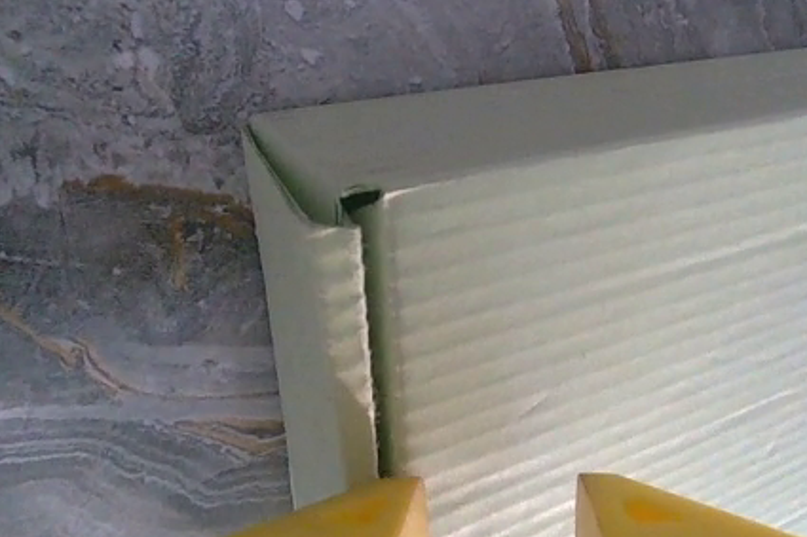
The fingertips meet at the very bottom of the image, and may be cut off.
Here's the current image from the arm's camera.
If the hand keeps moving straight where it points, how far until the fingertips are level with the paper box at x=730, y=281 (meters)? around 0.029m
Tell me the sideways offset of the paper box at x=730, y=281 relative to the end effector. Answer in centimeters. right: 3.5cm
